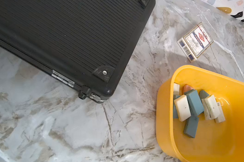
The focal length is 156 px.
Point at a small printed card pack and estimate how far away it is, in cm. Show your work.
Location: (195, 41)
Edge pixels: (188, 32), (203, 51)
Size in the image = √((203 − 188)² + (51 − 32)²) = 24 px
True size ≈ 5.7 cm
Distance from the camera = focal length × true size / size in the image = 156 × 5.7 / 24 = 37.1 cm
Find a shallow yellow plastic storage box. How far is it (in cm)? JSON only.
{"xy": [230, 139], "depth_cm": 37.0}
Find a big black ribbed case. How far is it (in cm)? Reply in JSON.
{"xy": [36, 17], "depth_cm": 19.7}
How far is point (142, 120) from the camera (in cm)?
29.3
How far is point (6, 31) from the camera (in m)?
0.18
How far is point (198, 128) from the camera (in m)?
0.34
